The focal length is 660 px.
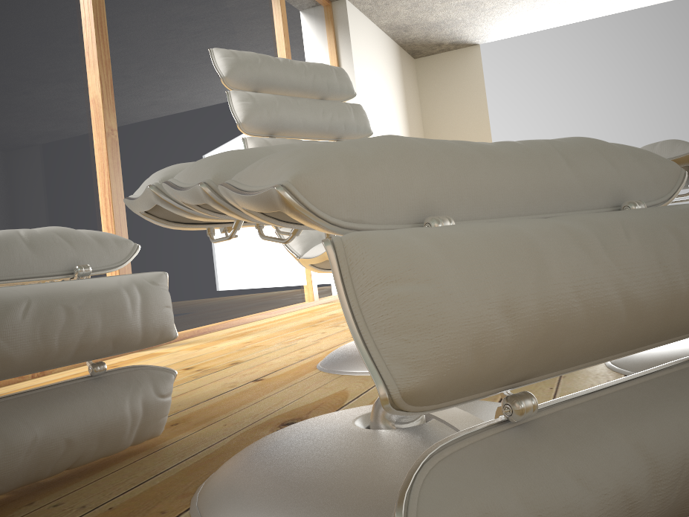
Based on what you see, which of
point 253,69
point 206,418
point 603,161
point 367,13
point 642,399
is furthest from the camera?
point 367,13

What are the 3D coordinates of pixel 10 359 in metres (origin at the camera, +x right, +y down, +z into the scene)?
(-0.44, 0.13, 0.88)

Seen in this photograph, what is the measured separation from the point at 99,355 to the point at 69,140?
5.99 ft

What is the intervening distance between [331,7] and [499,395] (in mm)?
4832

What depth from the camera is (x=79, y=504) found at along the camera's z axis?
897 mm

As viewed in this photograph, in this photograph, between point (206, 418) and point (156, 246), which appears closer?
point (206, 418)

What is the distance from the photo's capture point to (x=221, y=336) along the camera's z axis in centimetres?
305

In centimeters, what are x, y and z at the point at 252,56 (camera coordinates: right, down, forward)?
(-28, -62, 201)

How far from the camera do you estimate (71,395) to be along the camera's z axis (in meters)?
1.00

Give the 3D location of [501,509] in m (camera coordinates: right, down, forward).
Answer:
(0.10, 0.16, 0.44)

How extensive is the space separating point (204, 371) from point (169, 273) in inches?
47.7

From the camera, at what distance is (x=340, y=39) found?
543 cm

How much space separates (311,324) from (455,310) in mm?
2719

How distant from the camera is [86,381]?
1.05 m

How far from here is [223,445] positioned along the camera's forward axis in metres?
1.11

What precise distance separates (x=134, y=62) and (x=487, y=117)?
4830 mm

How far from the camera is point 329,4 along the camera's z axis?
5.42 meters

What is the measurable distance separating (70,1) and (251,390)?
1.97 meters

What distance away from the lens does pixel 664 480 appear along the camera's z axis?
1.73 ft

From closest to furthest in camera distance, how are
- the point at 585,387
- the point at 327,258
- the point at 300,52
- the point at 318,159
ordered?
the point at 318,159 < the point at 585,387 < the point at 327,258 < the point at 300,52

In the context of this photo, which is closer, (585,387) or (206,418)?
(585,387)

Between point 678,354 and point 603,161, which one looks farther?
point 678,354

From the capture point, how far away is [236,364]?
2060mm
